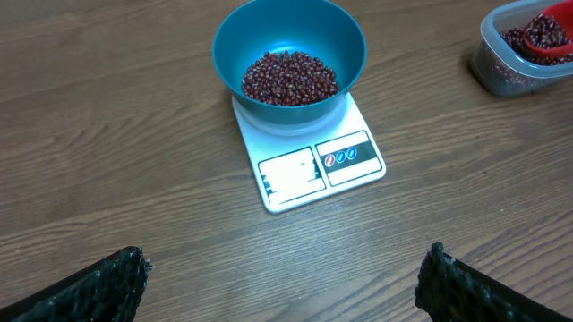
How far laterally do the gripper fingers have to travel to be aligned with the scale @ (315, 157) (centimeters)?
Around 3.4 centimeters to the right.
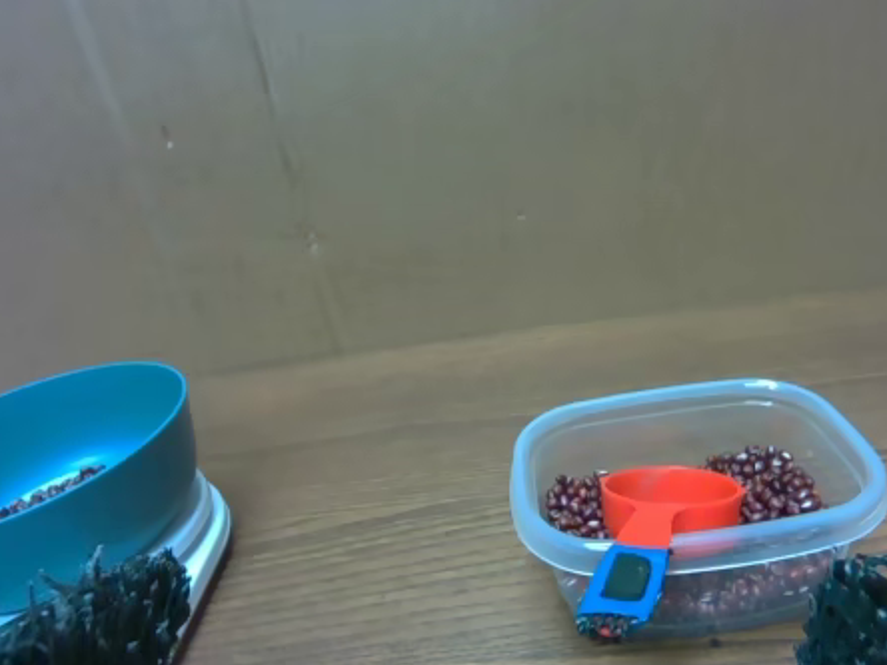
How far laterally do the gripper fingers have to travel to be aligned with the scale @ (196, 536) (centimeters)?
Around 17.6 centimeters to the left.
